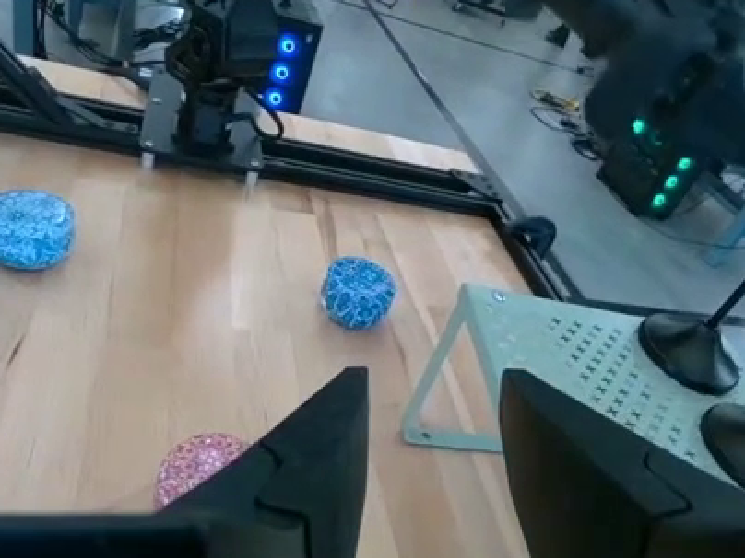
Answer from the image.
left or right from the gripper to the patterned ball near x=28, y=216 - Left
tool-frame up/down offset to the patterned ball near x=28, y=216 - Down: 4.6cm
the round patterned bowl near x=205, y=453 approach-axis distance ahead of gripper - 18.5cm
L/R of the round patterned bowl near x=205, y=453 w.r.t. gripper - Left
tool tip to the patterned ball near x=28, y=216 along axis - 33.3cm
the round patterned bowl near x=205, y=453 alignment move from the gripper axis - Left: 11.1cm / down: 14.6cm
